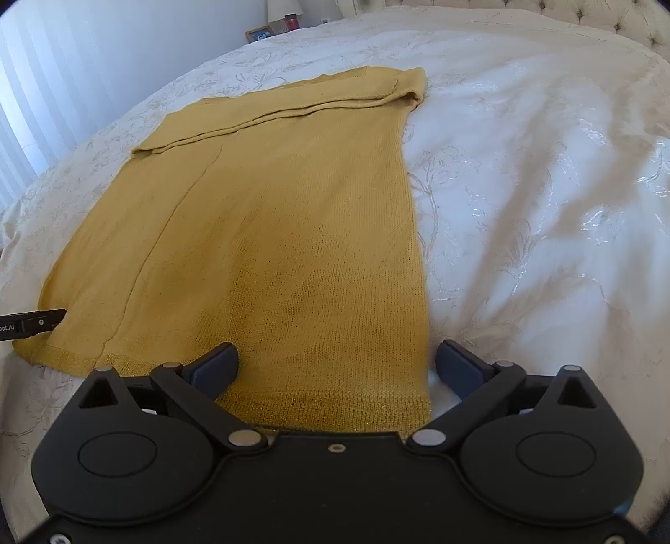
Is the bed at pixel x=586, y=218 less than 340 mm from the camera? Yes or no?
yes

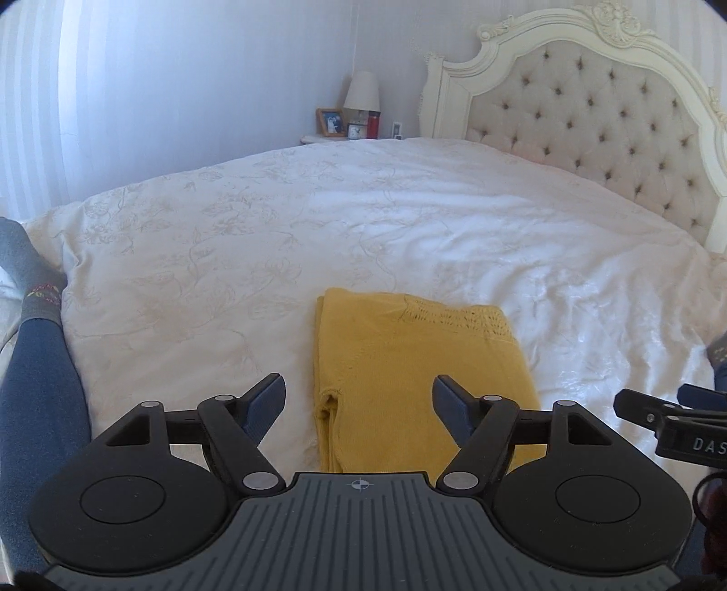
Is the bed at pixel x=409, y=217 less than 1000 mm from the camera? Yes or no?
yes

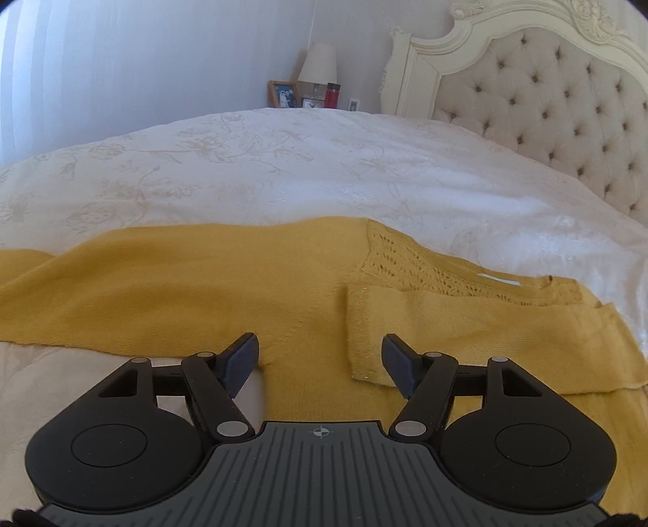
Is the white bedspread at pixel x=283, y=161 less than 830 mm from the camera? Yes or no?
yes

